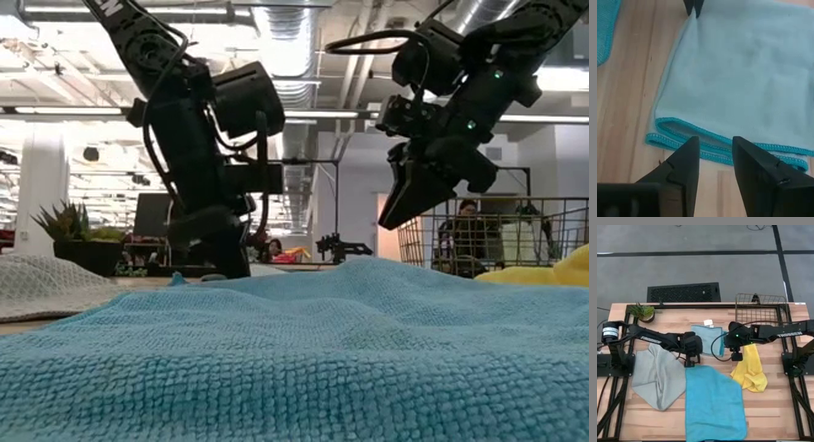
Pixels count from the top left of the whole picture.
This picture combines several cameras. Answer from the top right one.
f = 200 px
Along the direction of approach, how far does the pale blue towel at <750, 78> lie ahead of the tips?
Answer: 116 mm
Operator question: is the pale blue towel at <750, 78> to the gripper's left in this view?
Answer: no
